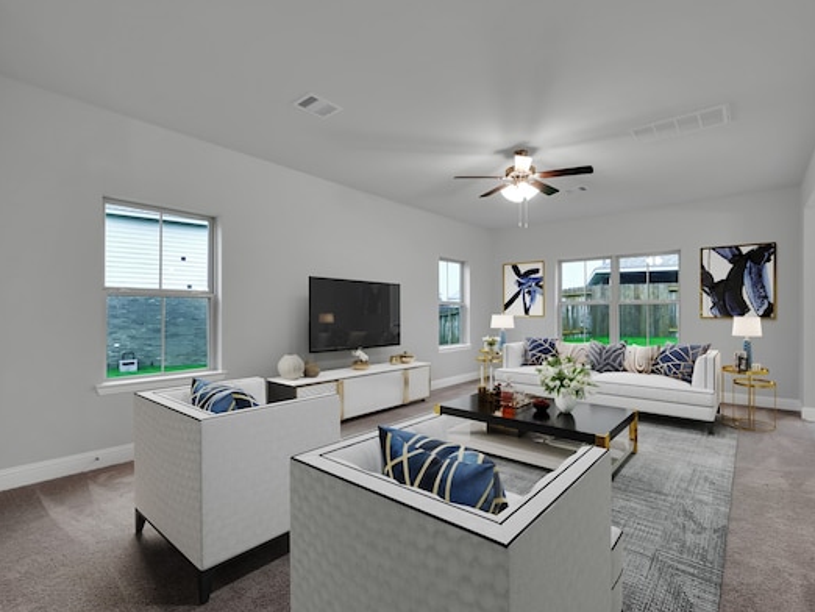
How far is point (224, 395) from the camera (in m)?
2.078
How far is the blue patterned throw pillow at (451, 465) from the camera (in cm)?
122.9
